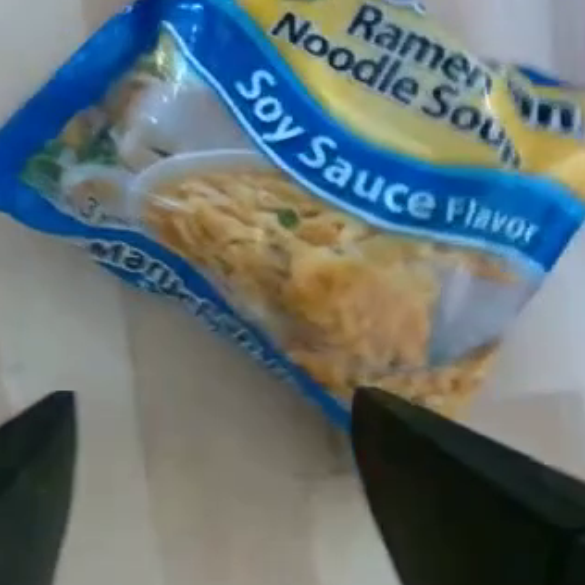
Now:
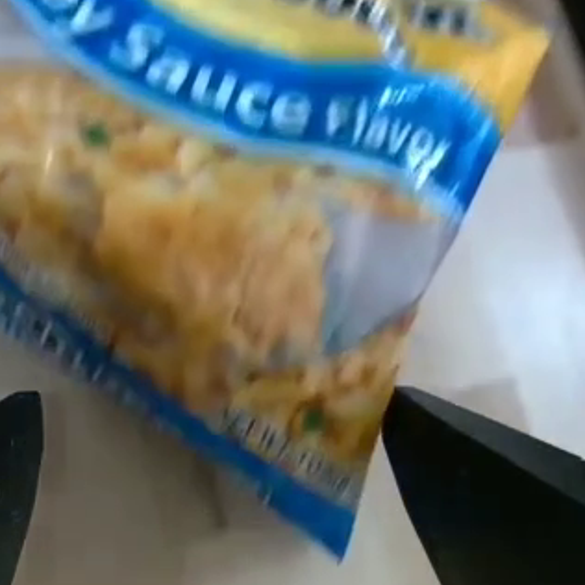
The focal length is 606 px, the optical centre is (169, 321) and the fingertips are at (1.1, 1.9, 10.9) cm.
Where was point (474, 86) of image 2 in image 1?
[568, 178]
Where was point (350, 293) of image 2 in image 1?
[450, 328]
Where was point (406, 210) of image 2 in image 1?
[499, 272]
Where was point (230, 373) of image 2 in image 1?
[360, 373]
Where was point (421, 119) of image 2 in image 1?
[519, 208]
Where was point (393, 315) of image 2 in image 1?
[479, 344]
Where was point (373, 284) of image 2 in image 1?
[467, 322]
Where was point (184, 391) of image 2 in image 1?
[329, 382]
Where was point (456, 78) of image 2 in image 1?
[553, 174]
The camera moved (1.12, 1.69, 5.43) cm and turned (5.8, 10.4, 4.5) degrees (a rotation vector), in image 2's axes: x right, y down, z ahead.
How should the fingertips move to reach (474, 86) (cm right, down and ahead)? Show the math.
Same point in image 1: (568, 178)
Lens distortion: small
Without the rotation = (568, 178) rotated by (-5.8, -10.4, -4.5) degrees = (412, 228)
Shift in y = 228 - 86 = 142 px
Pixels from centre = 228 - 321 = -93 px
Depth = (focal length × move down - pixels from centre × move ahead) / shift = (606 × 1.69 - (-93) × 5.43) / 142 = (1024.14 - (-504.99)) / 142 = 1529.13 / 142 = 10.8 cm
Right of the camera = (x - centre x) × depth / focal length = (474 - 169) × 10.8 / 606 = 5.4 cm
Down from the camera = (y - centre y) × depth / focal length = (86 - 321) × 10.8 / 606 = -4.2 cm
Offset = (right, down, depth) - fingertips = (5.4, -4.2, 10.8) - (1.1, 1.9, 10.9) = (4.3, -6.1, -0.1) cm
Between the fingers? no
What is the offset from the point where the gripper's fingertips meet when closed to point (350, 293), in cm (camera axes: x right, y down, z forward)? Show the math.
Same point in image 1: (450, 328)
Lens distortion: small
Without the rotation = (450, 328) rotated by (-5.8, -10.4, -4.5) degrees = (328, 371)
Shift in y = 371 - 293 = 78 px
Pixels from centre = 371 - 321 = 50 px
Depth = (focal length × move down - pixels from centre × move ahead) / shift = (606 × 1.69 - 50 × 5.43) / 78 = (1024.14 - 271.5) / 78 = 752.64 / 78 = 9.6 cm
Right of the camera = (x - centre x) × depth / focal length = (350 - 169) × 9.6 / 606 = 2.9 cm
Down from the camera = (y - centre y) × depth / focal length = (293 - 321) × 9.6 / 606 = -0.4 cm
Offset = (right, down, depth) - fingertips = (2.9, -0.4, 9.6) - (1.1, 1.9, 10.9) = (1.8, -2.3, -1.3) cm
Between the fingers? no
